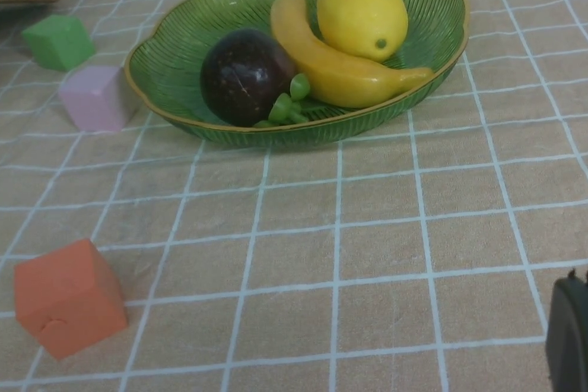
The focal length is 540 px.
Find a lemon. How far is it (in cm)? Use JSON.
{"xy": [362, 12], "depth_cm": 36.6}
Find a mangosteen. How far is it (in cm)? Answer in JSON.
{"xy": [243, 75], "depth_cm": 33.5}
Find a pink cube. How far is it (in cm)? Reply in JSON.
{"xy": [94, 98], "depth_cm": 37.5}
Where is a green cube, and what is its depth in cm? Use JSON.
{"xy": [58, 42], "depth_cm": 46.0}
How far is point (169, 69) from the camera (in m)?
0.420
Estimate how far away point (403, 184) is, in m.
0.321
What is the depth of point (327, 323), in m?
0.257
